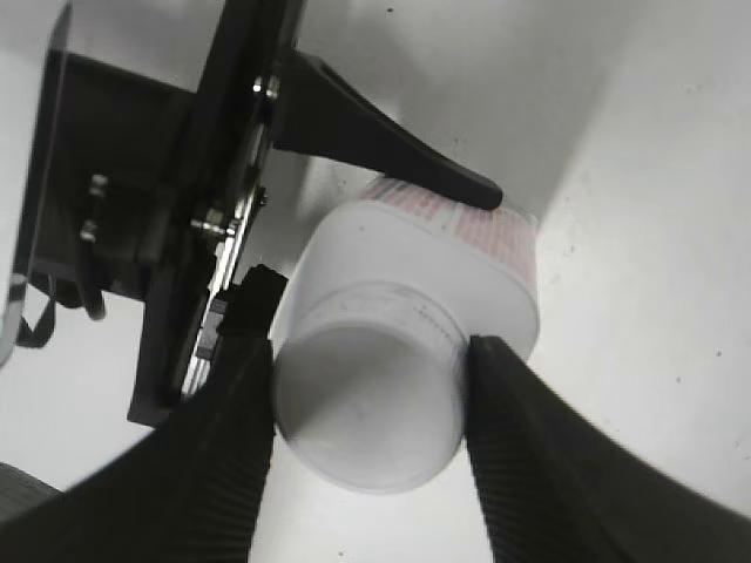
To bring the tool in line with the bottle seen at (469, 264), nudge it right.
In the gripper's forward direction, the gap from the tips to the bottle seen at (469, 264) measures 0.9 cm.
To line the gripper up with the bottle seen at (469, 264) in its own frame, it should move 2.1 cm to the right and 2.3 cm up.
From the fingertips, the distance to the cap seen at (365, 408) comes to 1.9 cm.
